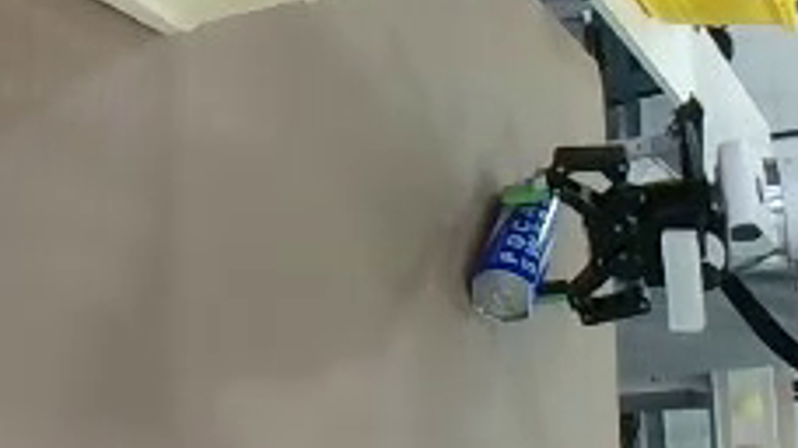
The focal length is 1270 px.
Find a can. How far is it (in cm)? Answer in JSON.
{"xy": [509, 271], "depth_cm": 96.1}
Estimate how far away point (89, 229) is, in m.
0.554
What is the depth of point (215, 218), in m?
0.653
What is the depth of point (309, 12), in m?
0.764
